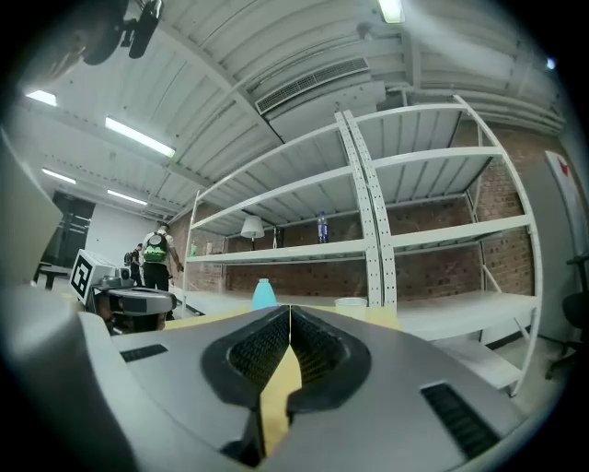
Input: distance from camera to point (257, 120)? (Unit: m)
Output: Approximately 1.399 m.
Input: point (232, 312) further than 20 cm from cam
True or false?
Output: true
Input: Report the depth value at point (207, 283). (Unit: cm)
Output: I'd say 218.9 cm.
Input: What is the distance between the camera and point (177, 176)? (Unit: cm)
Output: Point (177, 176) sits about 244.2 cm away.
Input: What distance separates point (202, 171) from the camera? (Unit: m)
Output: Looks like 2.443 m.
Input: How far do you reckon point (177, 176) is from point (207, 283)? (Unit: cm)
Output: About 244.3 cm.
